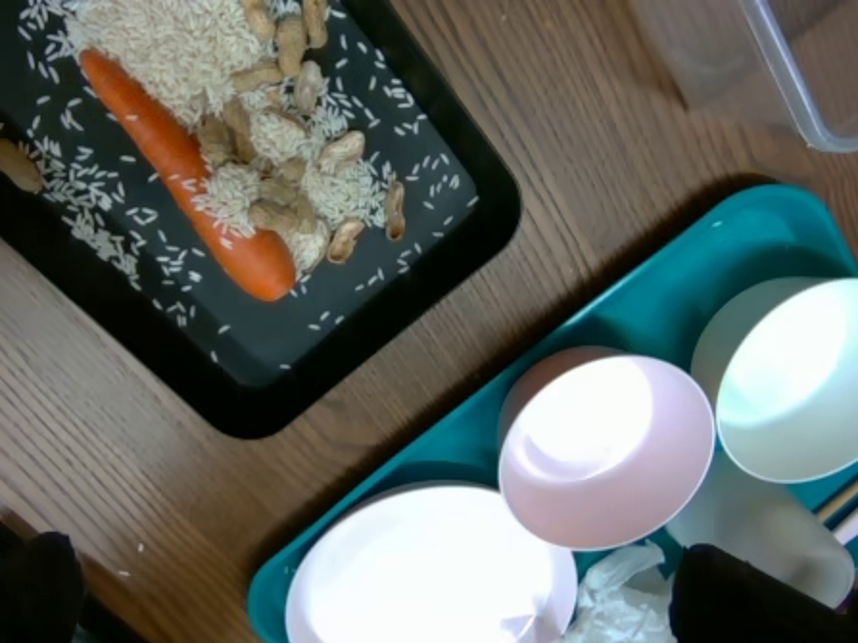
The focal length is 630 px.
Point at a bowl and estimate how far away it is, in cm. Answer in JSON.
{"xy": [603, 415], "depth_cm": 37.2}
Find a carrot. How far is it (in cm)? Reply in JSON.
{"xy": [258, 265], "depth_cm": 29.3}
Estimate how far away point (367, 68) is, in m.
0.29
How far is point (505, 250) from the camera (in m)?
0.33
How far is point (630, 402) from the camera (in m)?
0.37
